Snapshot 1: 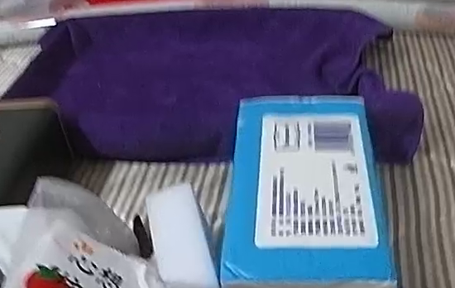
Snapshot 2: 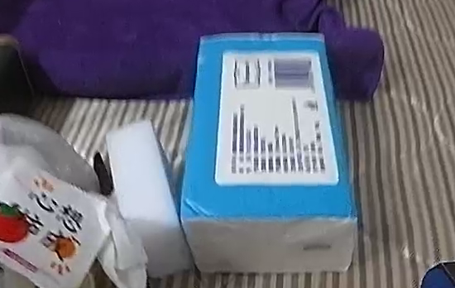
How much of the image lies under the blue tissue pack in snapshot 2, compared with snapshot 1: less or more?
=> more
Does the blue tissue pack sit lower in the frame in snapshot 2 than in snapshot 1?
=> no
